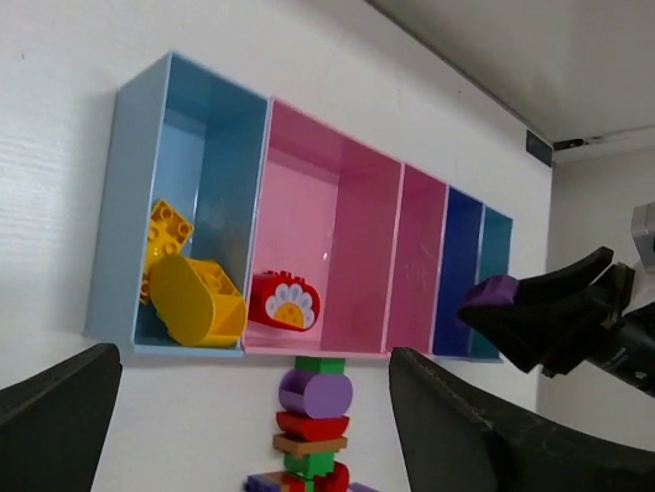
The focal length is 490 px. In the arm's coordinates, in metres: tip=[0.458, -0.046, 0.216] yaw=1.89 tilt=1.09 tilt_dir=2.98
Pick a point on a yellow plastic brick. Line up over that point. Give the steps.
Yellow plastic brick: at (199, 304)
Going straight down, the gripper lands at: (46, 332)
Offset right in the image ≈ 0.063 m
Offset up in the image ≈ 0.018 m
Image right, in the arm's axes = (cos(yaw), sin(yaw)) = (cos(1.89), sin(1.89)) = (-0.314, 0.949)
Image up, in the arm's axes = (-sin(yaw), cos(yaw)) = (-0.949, -0.314)
Move = offset right × image right + offset up × image up = 0.063 × (-0.314, 0.949) + 0.018 × (-0.949, -0.314) = (-0.037, 0.054) m
New position = tip + move = (0.458, -0.046) + (-0.037, 0.054) = (0.421, 0.008) m
Distance to move = √((-0.037)² + 0.054²) = 0.065 m
Lined up before the move (within 0.02 m)? 0.065 ≥ 0.02, so no
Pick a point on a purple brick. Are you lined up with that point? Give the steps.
Purple brick: at (307, 393)
Going straight down, the gripper lands at: (46, 332)
Offset right in the image ≈ 0.200 m
Offset up in the image ≈ -0.055 m
Image right, in the arm's axes = (cos(yaw), sin(yaw)) = (cos(1.89), sin(1.89)) = (-0.314, 0.949)
Image up, in the arm's axes = (-sin(yaw), cos(yaw)) = (-0.949, -0.314)
Move = offset right × image right + offset up × image up = 0.200 × (-0.314, 0.949) + (-0.055) × (-0.949, -0.314) = (-0.011, 0.207) m
New position = tip + move = (0.458, -0.046) + (-0.011, 0.207) = (0.447, 0.161) m
Distance to move = √((-0.011)² + 0.207²) = 0.207 m
Lined up (within 0.02 m)? 0.207 ≥ 0.02, so no
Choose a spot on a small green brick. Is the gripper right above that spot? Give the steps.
Small green brick: at (318, 464)
Going straight down, the gripper lands at: (46, 332)
Offset right in the image ≈ 0.217 m
Offset up in the image ≈ -0.118 m
Image right, in the arm's axes = (cos(yaw), sin(yaw)) = (cos(1.89), sin(1.89)) = (-0.314, 0.949)
Image up, in the arm's axes = (-sin(yaw), cos(yaw)) = (-0.949, -0.314)
Move = offset right × image right + offset up × image up = 0.217 × (-0.314, 0.949) + (-0.118) × (-0.949, -0.314) = (0.044, 0.243) m
New position = tip + move = (0.458, -0.046) + (0.044, 0.243) = (0.502, 0.197) m
Distance to move = √(0.044² + 0.243²) = 0.247 m
Lined up (within 0.02 m)? 0.247 ≥ 0.02, so no
